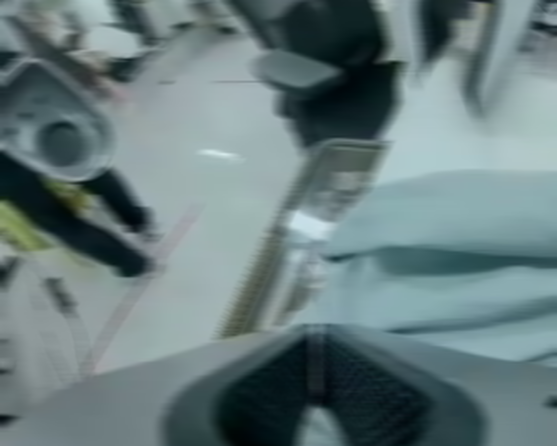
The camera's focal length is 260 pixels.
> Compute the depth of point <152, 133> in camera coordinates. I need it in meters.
2.17
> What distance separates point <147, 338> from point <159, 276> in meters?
0.31
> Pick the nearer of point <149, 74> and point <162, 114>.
point <162, 114>
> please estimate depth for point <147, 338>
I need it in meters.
1.13
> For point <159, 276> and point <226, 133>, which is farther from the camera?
point <226, 133>
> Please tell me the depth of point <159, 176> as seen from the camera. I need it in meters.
1.75
